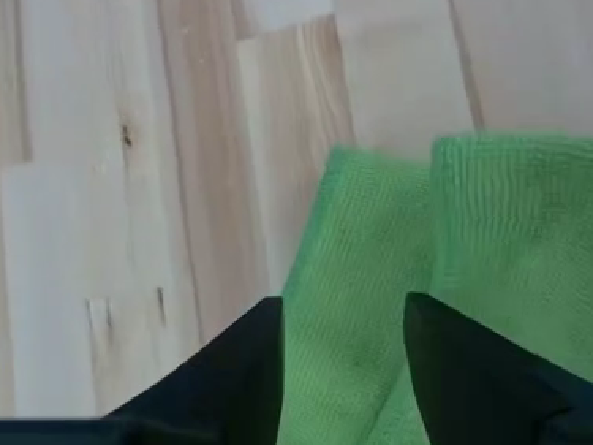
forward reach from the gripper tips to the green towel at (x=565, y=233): 6 cm
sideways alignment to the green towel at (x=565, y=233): Right 8 cm
